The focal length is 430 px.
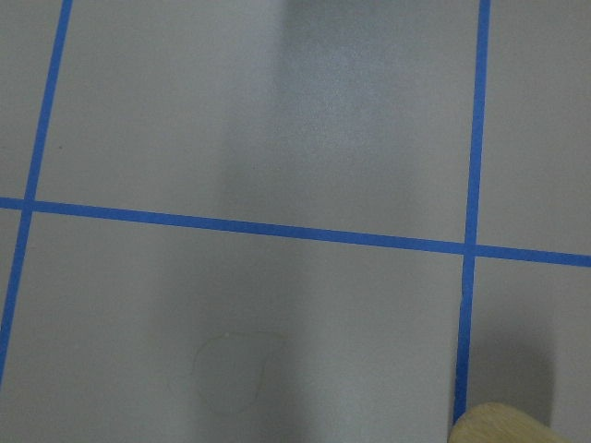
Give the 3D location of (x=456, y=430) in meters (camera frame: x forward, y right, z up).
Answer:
(0.344, 0.129, -0.170)

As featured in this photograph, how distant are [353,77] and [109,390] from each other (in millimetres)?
353

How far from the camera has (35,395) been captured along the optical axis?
0.371 metres

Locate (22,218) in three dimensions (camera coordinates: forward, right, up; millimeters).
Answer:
(390, -251, 2)

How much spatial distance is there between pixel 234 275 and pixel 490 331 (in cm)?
22.6

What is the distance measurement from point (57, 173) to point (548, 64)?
1.513ft

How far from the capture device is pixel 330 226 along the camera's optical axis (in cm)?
37.9

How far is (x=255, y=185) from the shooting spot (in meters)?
0.386

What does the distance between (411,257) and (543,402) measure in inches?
6.35

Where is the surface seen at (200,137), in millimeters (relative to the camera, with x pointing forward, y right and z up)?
(392, -88, 76)

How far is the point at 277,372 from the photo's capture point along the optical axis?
367mm

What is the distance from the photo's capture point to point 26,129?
399mm

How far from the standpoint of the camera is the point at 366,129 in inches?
15.28

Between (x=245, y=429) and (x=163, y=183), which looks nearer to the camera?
(x=245, y=429)

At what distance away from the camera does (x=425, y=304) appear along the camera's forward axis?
36.9 cm

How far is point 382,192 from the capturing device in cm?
38.1

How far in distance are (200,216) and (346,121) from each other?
0.158 m

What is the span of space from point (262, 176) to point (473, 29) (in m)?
0.238

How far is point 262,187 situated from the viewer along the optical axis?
38.5cm

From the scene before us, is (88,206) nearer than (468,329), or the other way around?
(468,329)

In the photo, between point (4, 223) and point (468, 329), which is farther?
point (4, 223)
